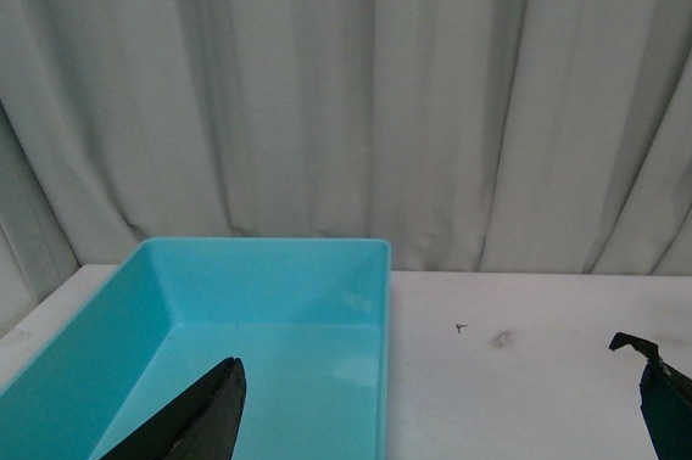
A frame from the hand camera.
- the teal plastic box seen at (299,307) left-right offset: left 10.1 centimetres
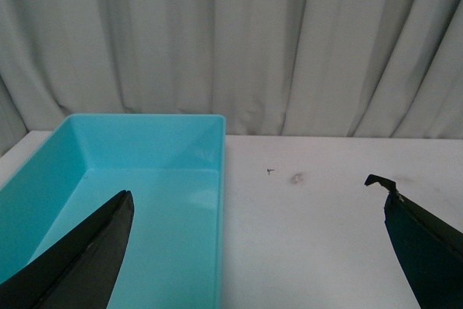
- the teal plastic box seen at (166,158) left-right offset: left 10.4 centimetres
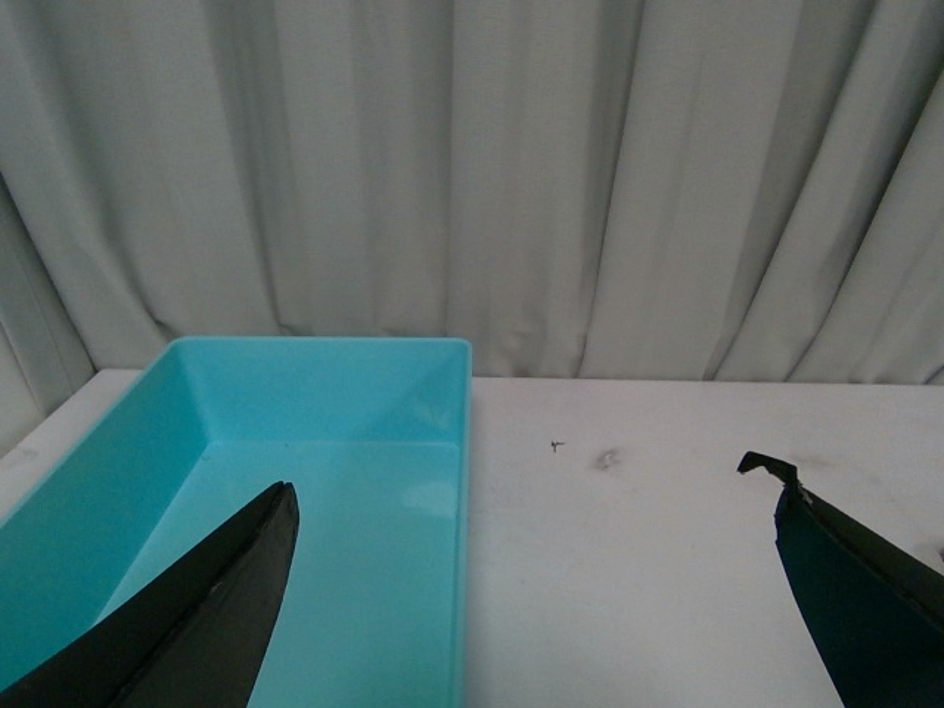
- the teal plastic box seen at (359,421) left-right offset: left 10.4 centimetres
